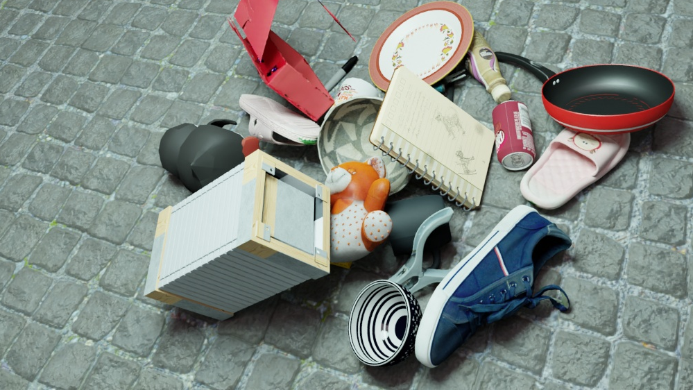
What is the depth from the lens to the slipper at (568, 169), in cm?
105.4
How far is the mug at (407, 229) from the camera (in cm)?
101.3
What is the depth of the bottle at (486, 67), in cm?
120.1
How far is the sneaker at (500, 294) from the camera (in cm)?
91.4
